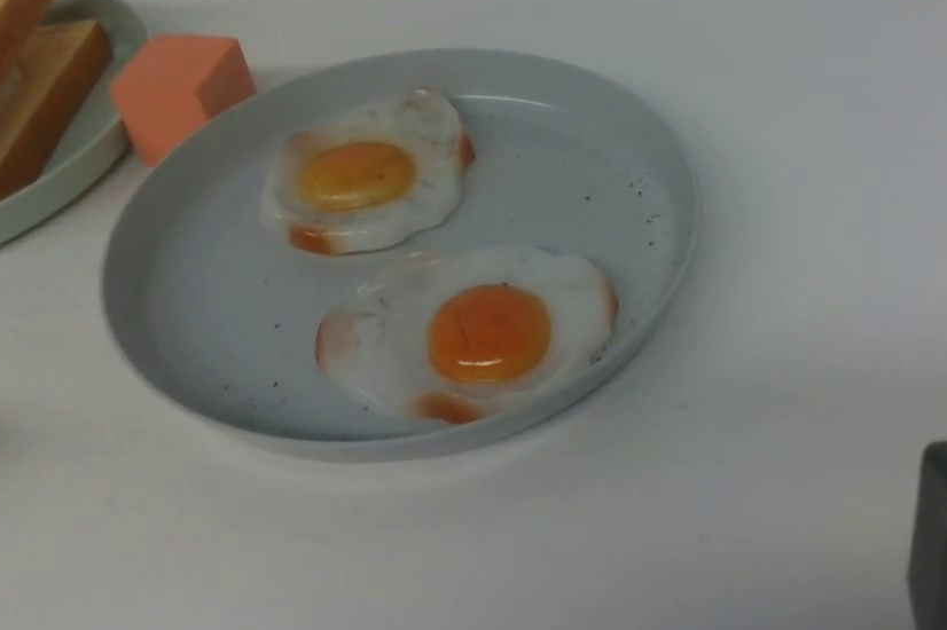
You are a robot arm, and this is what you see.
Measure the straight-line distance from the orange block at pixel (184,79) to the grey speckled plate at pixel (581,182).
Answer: Approx. 5.7 inches.
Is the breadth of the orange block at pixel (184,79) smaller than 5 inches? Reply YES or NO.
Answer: YES.
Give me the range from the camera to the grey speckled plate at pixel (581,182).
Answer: Approx. 14.5 inches.
